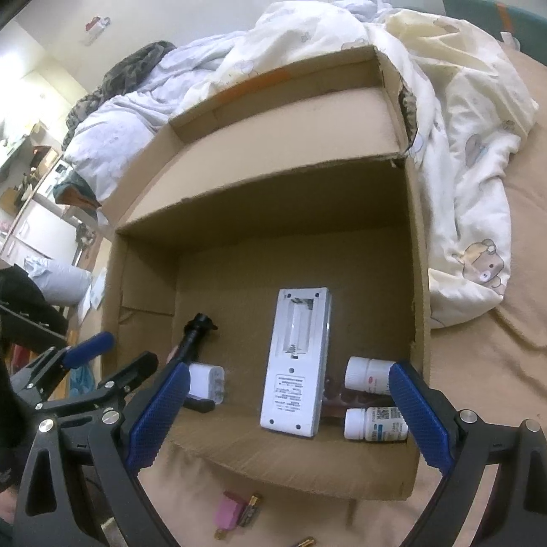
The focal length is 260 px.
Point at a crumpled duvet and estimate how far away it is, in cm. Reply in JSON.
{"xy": [453, 126], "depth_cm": 20.4}
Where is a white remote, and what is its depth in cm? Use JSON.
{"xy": [297, 361], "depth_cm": 19.7}
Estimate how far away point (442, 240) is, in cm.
18.8
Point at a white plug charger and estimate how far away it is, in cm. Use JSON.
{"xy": [206, 382], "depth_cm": 23.7}
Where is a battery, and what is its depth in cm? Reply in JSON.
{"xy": [250, 511], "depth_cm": 18.2}
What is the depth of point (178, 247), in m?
0.279
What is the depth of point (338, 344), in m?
0.212
